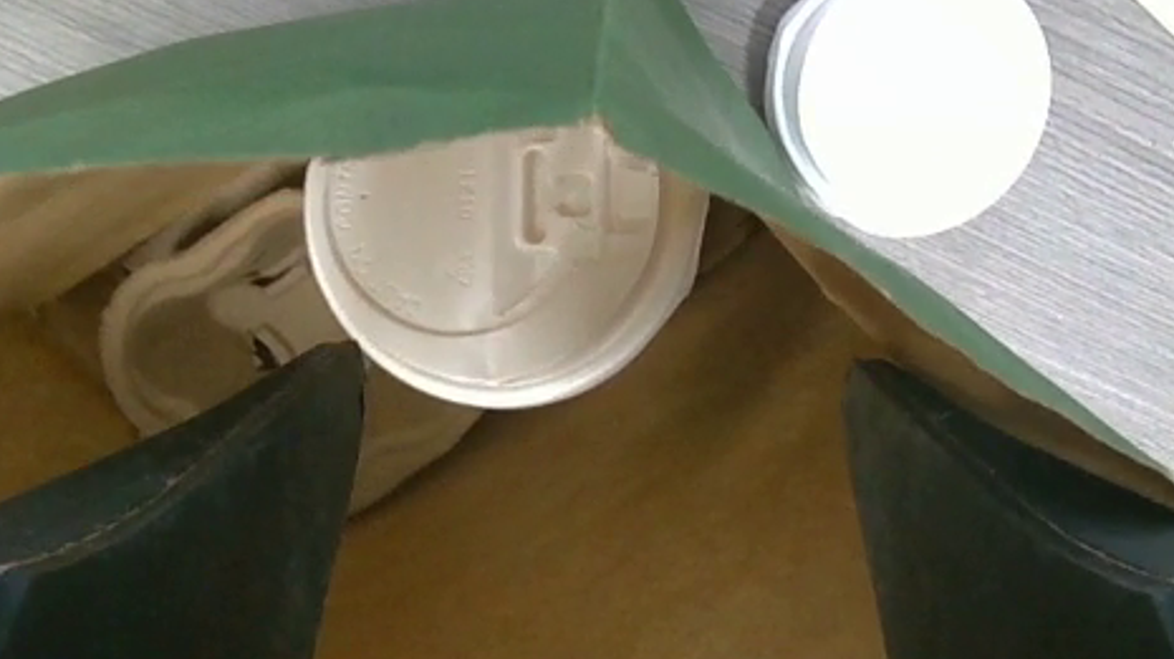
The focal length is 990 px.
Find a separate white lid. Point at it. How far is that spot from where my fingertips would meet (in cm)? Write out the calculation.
Where the fingertips would meet: at (598, 386), depth ≈ 14.9 cm
Separate white lid: at (907, 84), depth ≈ 30.9 cm
Forward = object depth − fingertip depth = 30.9 − 14.9 = 16.0 cm
Right of the fingertips ≈ 9.4 cm
Down from the fingertips ≈ -7.5 cm
Total distance = √(forward² + right² + down²) = √(16.0² + 9.4² + (-7.5)²) = 20.0 cm
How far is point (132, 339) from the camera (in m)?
0.31
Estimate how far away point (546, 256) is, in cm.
20.6
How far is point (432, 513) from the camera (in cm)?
30.5
